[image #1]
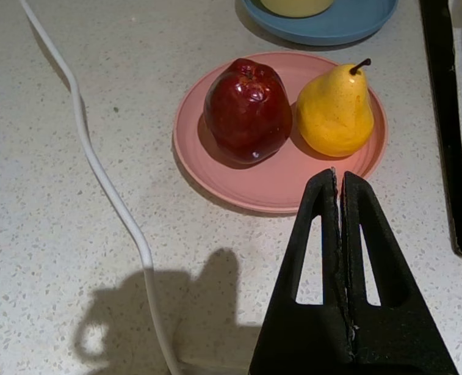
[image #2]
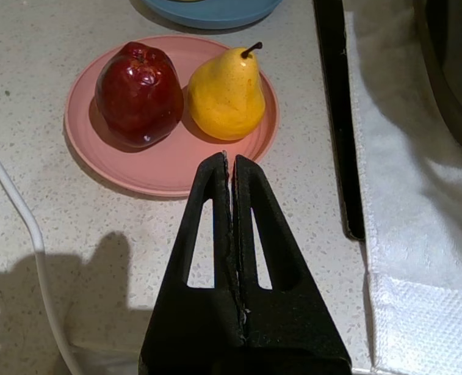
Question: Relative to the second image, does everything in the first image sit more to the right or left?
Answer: right

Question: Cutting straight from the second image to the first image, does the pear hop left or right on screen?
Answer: right

